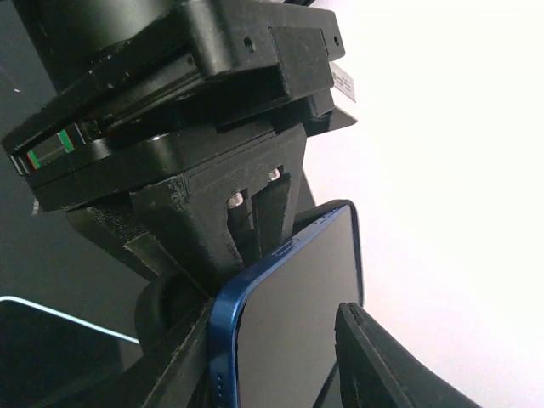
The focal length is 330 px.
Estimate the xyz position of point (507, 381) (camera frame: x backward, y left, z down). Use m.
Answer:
(-0.481, -0.348, 0.257)

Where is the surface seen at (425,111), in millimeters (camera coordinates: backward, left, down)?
(-548, -260, -155)

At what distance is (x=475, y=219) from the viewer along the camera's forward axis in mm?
505

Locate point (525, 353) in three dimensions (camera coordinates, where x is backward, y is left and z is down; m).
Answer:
(-0.468, -0.366, 0.211)

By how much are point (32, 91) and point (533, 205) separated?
0.641m

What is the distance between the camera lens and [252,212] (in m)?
0.125

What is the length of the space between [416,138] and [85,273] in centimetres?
51.9

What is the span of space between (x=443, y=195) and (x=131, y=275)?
472 millimetres

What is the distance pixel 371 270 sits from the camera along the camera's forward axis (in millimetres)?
605

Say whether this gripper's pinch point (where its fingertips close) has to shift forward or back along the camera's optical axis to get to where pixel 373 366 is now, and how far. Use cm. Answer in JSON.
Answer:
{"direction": "back", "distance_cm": 3.3}

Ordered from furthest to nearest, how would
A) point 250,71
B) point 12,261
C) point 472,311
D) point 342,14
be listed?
point 342,14 > point 472,311 > point 12,261 > point 250,71

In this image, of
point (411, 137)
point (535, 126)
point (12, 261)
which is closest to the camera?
point (12, 261)

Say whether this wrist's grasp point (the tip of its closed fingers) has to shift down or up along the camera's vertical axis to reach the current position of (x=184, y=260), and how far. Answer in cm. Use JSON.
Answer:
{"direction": "up", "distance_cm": 1.9}

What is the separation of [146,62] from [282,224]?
72mm

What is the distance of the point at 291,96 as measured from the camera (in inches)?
2.81

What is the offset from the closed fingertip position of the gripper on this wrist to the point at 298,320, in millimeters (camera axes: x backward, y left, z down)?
(-22, -8, 7)

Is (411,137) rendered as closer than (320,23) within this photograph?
No

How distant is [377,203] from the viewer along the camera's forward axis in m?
0.597

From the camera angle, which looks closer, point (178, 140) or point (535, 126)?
point (178, 140)

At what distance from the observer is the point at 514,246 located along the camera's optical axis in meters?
0.476

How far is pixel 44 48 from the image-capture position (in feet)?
0.274

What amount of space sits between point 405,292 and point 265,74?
1.898 feet

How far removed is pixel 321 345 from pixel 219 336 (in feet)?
0.255

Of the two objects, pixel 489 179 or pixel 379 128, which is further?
pixel 379 128

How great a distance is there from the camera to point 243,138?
0.089 meters

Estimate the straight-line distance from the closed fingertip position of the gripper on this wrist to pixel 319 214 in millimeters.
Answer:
83

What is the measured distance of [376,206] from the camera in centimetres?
59.8
